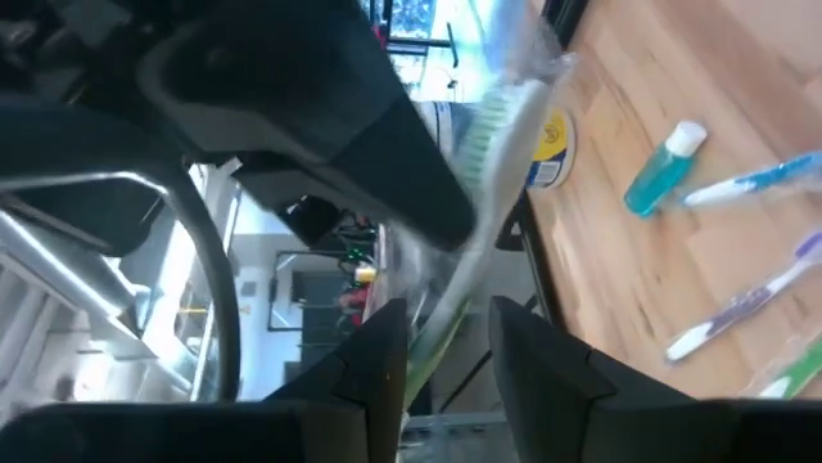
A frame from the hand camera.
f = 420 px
<question>Say whether the arm needs to shift left or right to align with the small teal bottle at x=662, y=167.</question>
<answer>Right.</answer>
<question>How far away along the pointing direction is the small teal bottle at x=662, y=167 from the gripper fingertips? A rough figure will do.</question>
<answer>About 25 centimetres.</answer>
<question>Is the green toothbrush at x=505, y=122 within a radius of 3 centimetres around the gripper fingertips? Return a boolean.</question>
<answer>False</answer>
